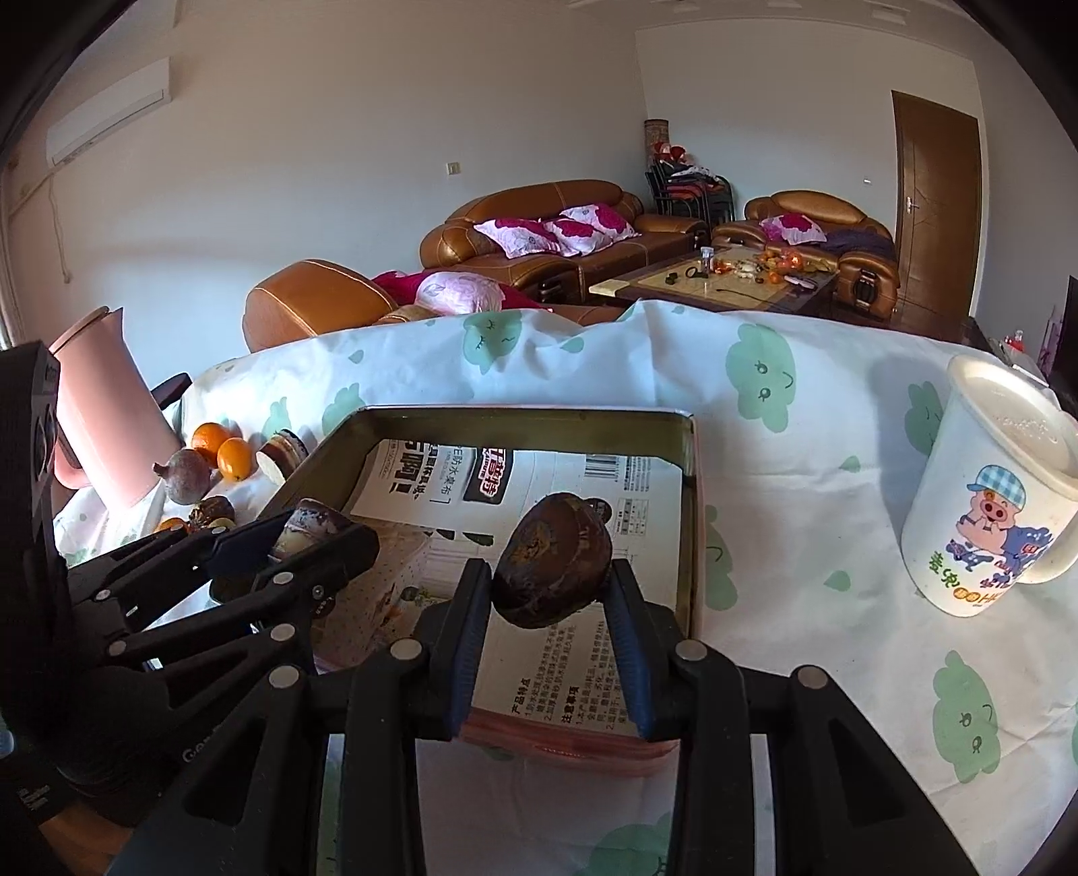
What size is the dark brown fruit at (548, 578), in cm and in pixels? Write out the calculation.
Real size ≈ 4.0 cm
Opposite edges: (524, 627), (586, 503)
Size in the image = √((586 − 524)² + (627 − 503)²) = 139 px
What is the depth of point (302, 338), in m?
1.065
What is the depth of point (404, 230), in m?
2.241
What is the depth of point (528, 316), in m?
0.280
